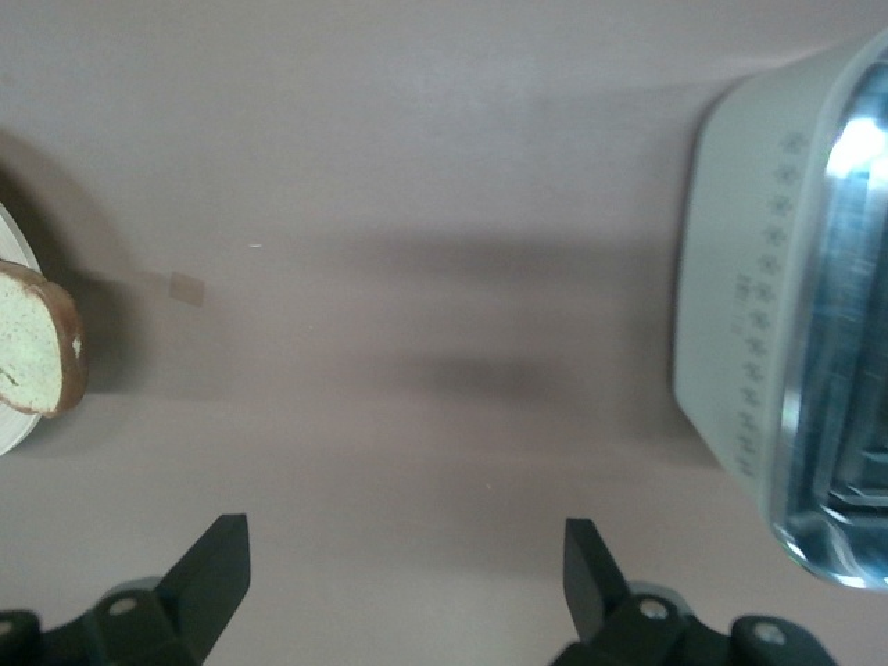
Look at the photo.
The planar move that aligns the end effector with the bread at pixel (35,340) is twenty-nine centimetres to the left and three centimetres up.
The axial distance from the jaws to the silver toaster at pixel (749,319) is eleven centimetres.
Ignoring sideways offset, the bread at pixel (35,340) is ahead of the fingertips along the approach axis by twenty-four centimetres.
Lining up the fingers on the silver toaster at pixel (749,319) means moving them sixteen centimetres to the right and five centimetres up.
